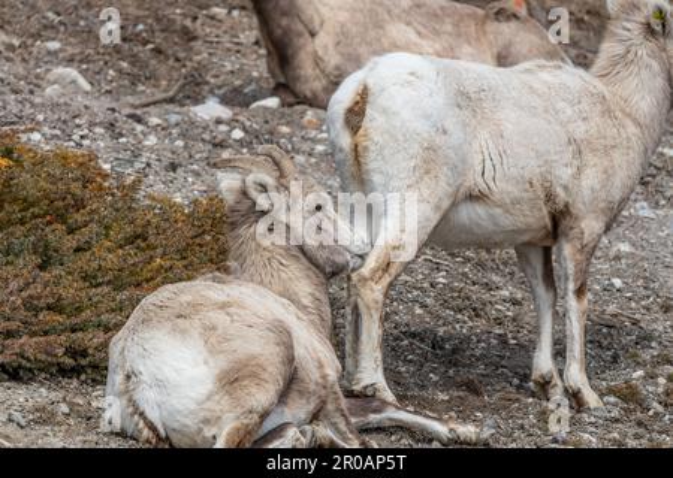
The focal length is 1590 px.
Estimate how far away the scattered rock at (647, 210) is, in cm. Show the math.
Endpoints: (637, 202), (654, 219)
Physical size ≈ 19.5 cm
Size in the image = √((654 - 637)² + (219 - 202)²) = 24 px
Depth = focal length · physical size / size in the image = 1590 · 19.5 / 24 = 1291.9 cm
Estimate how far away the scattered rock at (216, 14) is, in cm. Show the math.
Endpoints: (206, 11), (227, 15)
Physical size ≈ 21.9 cm
Size in the image = √((227 - 206)² + (15 - 11)²) = 21 px
Depth = focal length · physical size / size in the image = 1590 · 21.9 / 21 = 1658.1 cm
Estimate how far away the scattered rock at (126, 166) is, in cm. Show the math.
Endpoints: (110, 163), (146, 167)
Physical size ≈ 26.5 cm
Size in the image = √((146 - 110)² + (167 - 163)²) = 36 px
Depth = focal length · physical size / size in the image = 1590 · 26.5 / 36 = 1170.4 cm
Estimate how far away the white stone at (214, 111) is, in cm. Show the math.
Endpoints: (190, 112), (232, 110)
Physical size ≈ 34.3 cm
Size in the image = √((232 - 190)² + (112 - 110)²) = 42 px
Depth = focal length · physical size / size in the image = 1590 · 34.3 / 42 = 1298.5 cm
